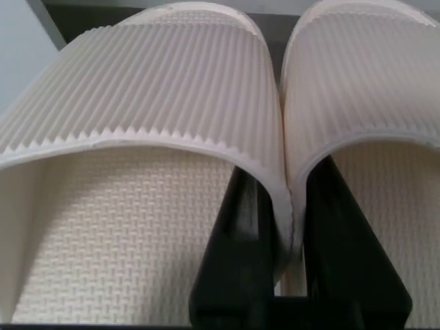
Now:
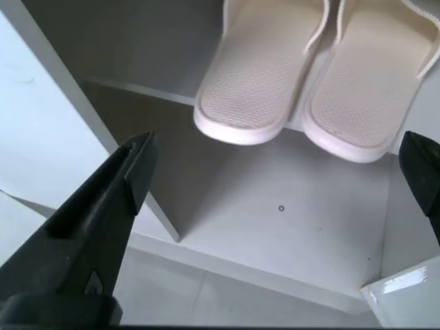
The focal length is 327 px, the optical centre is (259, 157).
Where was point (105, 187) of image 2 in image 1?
on the gripper
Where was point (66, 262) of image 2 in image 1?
on the gripper
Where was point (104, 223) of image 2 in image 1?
on the gripper
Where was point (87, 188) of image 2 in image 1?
on the gripper
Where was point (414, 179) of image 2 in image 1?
on the gripper
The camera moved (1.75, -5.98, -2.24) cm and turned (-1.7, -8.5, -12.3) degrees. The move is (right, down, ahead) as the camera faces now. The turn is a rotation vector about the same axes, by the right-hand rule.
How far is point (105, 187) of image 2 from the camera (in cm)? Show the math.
In image 1: it moves with the camera, so can't triangulate
Estimated depth ≈ 9.1 cm
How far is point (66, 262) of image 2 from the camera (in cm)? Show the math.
In image 1: it moves with the camera, so can't triangulate
Estimated depth ≈ 6.7 cm
